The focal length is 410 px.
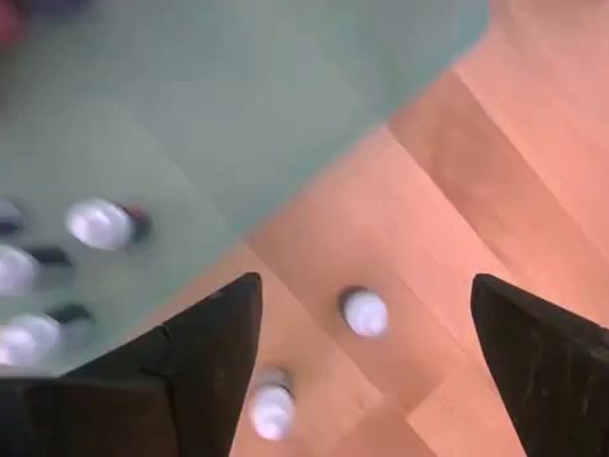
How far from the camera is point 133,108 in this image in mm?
207

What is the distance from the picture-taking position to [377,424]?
0.692 ft

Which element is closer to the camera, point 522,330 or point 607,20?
point 522,330

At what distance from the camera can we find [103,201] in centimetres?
20.6

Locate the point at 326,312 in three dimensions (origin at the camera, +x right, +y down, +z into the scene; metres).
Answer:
(0.012, 0.043, 0.210)

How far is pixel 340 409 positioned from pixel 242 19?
204 millimetres

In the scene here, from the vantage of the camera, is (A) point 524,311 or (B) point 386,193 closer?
(A) point 524,311

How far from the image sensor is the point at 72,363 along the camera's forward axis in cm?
20.5

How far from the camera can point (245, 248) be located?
209 mm

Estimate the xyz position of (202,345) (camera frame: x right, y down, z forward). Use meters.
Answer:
(-0.017, 0.019, 0.069)

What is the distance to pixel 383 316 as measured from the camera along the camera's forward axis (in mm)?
187

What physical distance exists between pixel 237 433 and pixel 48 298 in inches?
4.42

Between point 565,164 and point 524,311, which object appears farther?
point 565,164

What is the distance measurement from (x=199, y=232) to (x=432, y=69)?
147mm

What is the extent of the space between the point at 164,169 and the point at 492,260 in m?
0.18

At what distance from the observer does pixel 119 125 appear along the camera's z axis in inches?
8.14

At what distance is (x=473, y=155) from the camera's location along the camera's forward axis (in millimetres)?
215

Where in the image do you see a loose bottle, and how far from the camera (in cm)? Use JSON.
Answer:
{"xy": [363, 311], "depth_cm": 18.4}
